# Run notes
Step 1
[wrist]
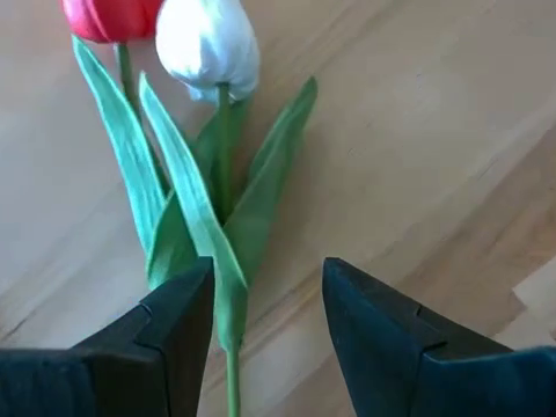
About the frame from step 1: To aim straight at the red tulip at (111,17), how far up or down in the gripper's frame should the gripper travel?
Up by 0.072 metres
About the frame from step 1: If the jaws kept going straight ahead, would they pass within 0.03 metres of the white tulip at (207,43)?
No
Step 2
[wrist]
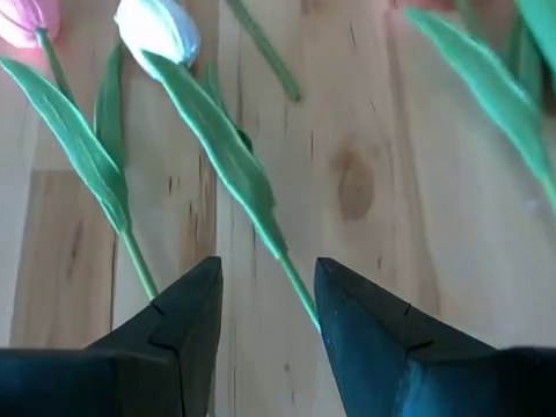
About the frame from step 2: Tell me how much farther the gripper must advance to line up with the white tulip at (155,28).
Roughly 0.081 metres
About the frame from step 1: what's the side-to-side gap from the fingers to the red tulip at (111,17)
Left by 0.049 metres
